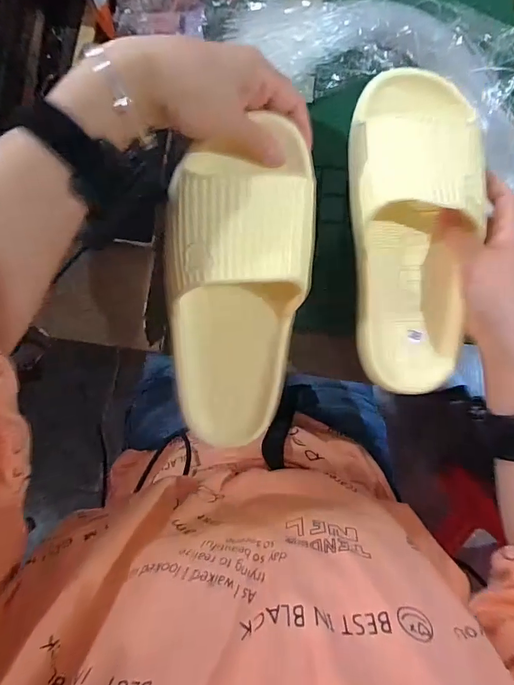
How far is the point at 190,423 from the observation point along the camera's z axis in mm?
331

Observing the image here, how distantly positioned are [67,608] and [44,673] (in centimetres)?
3.1

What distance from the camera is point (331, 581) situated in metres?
0.248

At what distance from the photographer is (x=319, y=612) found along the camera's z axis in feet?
0.740

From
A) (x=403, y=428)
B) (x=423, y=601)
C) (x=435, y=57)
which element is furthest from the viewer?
(x=403, y=428)

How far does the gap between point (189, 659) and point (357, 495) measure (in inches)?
7.75

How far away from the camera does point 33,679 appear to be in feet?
0.548

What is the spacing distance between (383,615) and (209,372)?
7.61 inches

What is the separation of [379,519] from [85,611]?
0.214 meters

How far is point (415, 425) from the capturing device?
0.797 meters

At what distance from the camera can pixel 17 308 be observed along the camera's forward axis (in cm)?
22.3

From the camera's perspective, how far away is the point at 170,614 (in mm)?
213

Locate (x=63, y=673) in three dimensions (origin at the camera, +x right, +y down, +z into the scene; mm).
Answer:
(-88, 151, 187)

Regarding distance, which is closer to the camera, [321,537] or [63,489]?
[321,537]

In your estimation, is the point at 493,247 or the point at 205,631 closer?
the point at 205,631

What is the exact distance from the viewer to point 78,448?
53.3cm

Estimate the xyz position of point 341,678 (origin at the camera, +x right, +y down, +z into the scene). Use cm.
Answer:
(4.1, 16.4, 20.1)

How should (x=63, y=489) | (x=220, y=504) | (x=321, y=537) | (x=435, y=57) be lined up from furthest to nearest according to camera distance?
(x=63, y=489) → (x=435, y=57) → (x=220, y=504) → (x=321, y=537)

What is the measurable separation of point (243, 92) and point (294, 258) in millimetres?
107

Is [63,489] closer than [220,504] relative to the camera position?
No

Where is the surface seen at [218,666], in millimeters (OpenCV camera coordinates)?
(-19, 155, 196)

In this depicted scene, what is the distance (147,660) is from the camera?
0.626 ft

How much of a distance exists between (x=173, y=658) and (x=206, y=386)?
17.6cm
